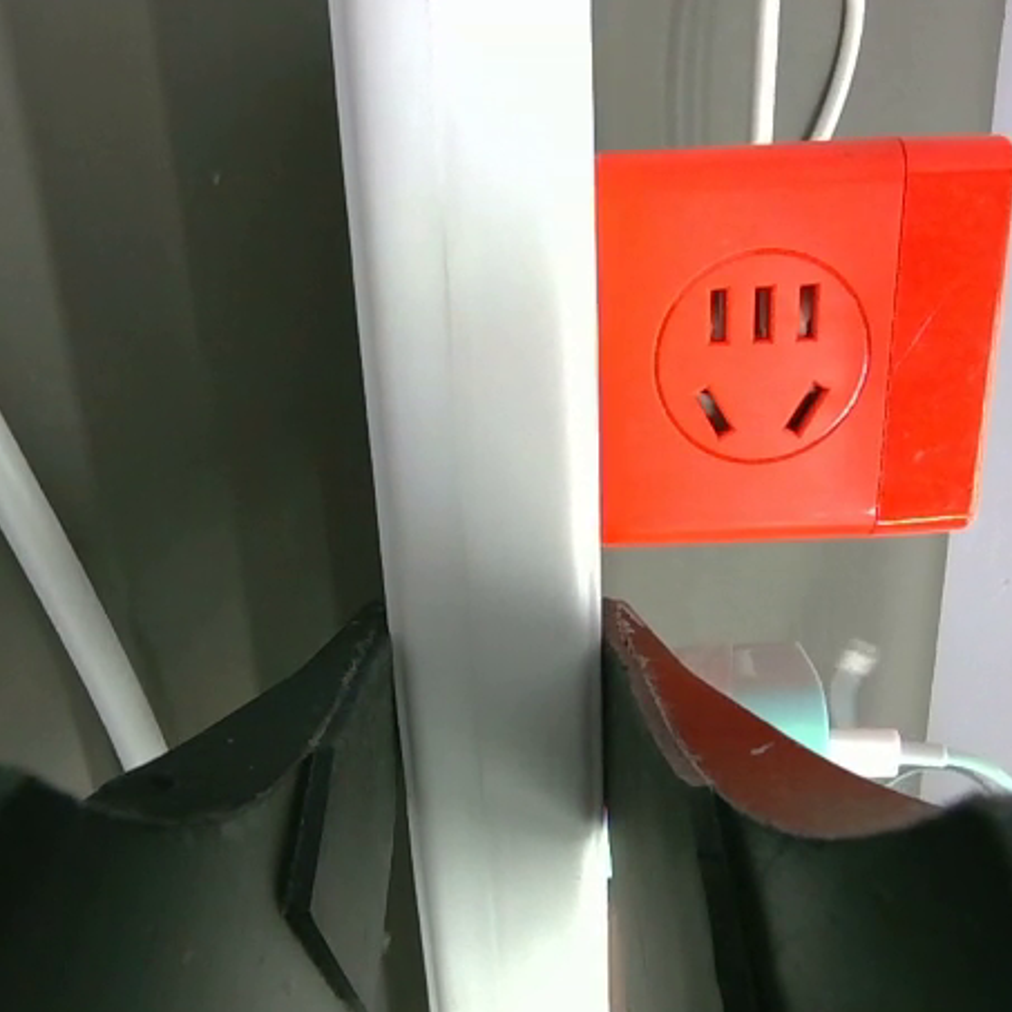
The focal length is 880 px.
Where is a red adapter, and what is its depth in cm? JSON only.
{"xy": [803, 293], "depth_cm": 12.6}
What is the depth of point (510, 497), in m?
0.11
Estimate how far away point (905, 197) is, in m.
0.12
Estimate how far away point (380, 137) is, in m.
0.10
